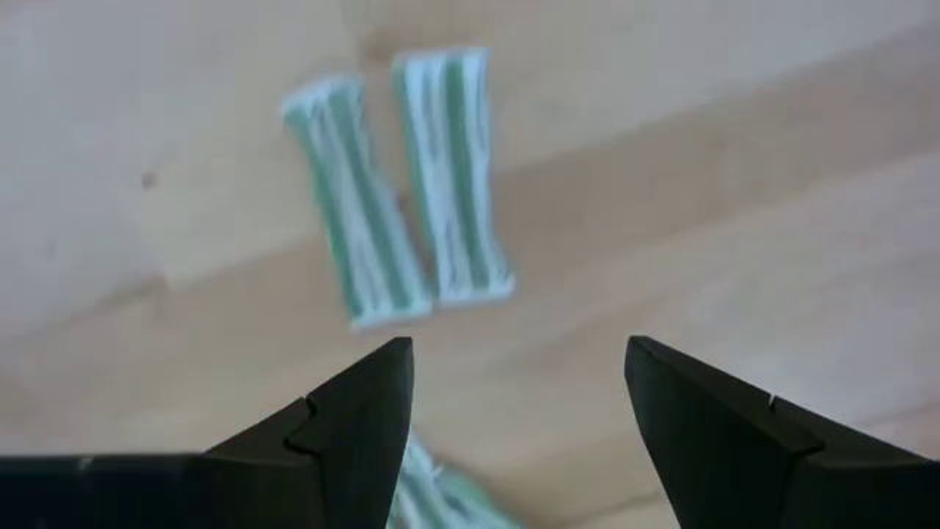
Prompt: Give the two-axis move, ignoring depth, that centers the gripper on the long pale grey-green strip at (341, 100). A rough figure will do. Don't use digits.
Response: fifty-three millimetres to the left, then fifty-four millimetres up

Prompt: Report the distance the long pale grey-green strip at (341, 100) lies ahead of the fingertips along the gripper's heading. A rough figure will do. Don't use digits.
Response: sixty-six millimetres

